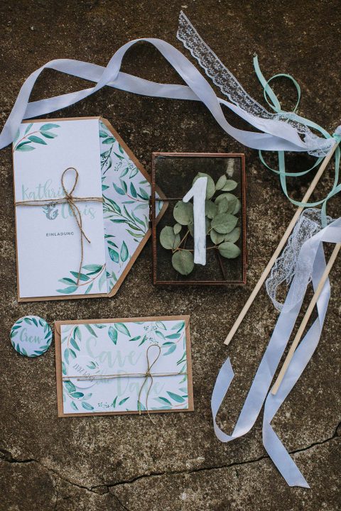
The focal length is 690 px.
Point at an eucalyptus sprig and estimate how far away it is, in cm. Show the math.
Position in the image: (214, 224)
Edge pixels: (172, 264), (236, 183)
Size in the image = √((236 − 172)² + (264 − 183)²) = 103 px
True size ≈ 12.1 cm
Depth = focal length × true size / size in the image = 690 × 12.1 / 103 = 81.1 cm
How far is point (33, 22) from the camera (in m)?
0.847
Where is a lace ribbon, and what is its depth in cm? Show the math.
Position in the image: (292, 257)
Edge pixels: (275, 306), (314, 209)
Size in the image = √((314 − 275)² + (306 − 209)²) = 105 px
True size ≈ 12.8 cm
Depth = focal length × true size / size in the image = 690 × 12.8 / 105 = 84.1 cm
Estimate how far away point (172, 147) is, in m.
0.847
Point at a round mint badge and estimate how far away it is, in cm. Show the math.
Position in the image: (30, 336)
Edge pixels: (11, 328), (50, 344)
Size in the image = √((50 − 11)² + (344 − 328)²) = 42 px
True size ≈ 5.0 cm
Depth = focal length × true size / size in the image = 690 × 5.0 / 42 = 82.1 cm
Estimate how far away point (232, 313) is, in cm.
85.0
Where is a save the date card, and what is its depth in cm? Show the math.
Position in the image: (124, 365)
Edge pixels: (56, 368), (191, 364)
Size in the image = √((191 − 56)² + (368 − 364)²) = 135 px
True size ≈ 16.3 cm
Depth = focal length × true size / size in the image = 690 × 16.3 / 135 = 83.3 cm
